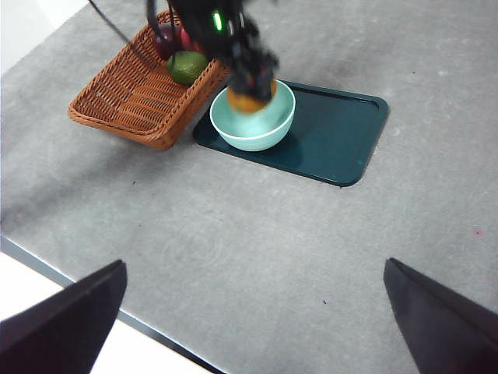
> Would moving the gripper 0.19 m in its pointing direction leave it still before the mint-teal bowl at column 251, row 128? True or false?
True.
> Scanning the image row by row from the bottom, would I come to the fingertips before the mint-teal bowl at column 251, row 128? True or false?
True.
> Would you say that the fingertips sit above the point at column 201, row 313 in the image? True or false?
True.
